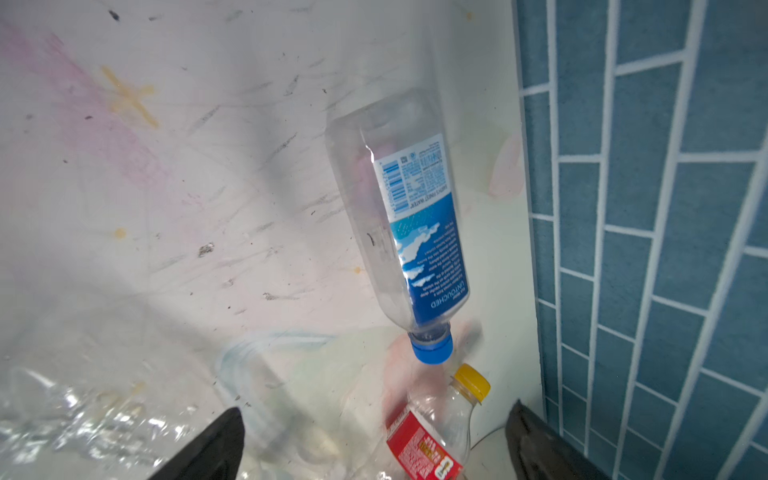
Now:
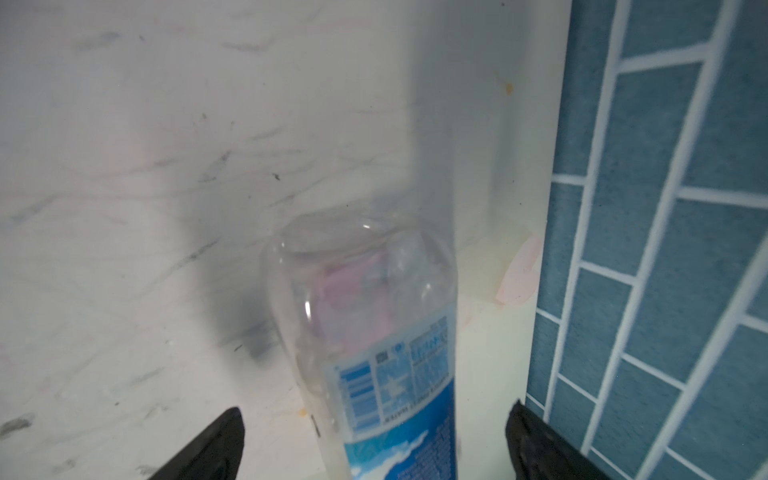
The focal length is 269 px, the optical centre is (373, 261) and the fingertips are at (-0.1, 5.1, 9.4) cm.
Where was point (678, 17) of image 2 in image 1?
out of view
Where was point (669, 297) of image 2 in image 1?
[626, 161]
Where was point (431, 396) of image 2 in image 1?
[437, 196]
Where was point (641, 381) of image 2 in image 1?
[622, 244]
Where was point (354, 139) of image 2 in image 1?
[367, 62]
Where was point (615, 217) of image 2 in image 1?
[576, 108]
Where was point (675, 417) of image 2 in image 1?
[652, 265]
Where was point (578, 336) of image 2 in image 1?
[568, 225]
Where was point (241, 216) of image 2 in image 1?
[307, 118]
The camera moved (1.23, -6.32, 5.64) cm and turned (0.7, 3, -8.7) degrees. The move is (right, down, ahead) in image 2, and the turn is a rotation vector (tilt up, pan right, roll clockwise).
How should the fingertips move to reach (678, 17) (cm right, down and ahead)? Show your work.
Same point in image 1: out of view, so can't triangulate
Depth by eye ≈ 12.9 cm
Right of the camera ≈ 14.5 cm
Down from the camera ≈ -10.9 cm
From the fingertips = (right, down, depth) − fingertips = (14.5, -10.9, 12.9) − (-0.1, 5.1, 9.4) = (14.6, -16.0, 3.5) cm
Would closing now pinch that exact spot? no
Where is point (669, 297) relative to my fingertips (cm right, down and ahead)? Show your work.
Same point in image 1: (626, 161)
Lens distortion: small, but non-square pixels can throw off triangulation
Depth by eye ≈ 17.2 cm
Right of the camera ≈ 18.9 cm
Down from the camera ≈ 2.0 cm
From the fingertips = (right, down, depth) − fingertips = (18.9, 2.0, 17.2) − (-0.1, 5.1, 9.4) = (19.0, -3.1, 7.8) cm
Would closing now pinch that exact spot? no
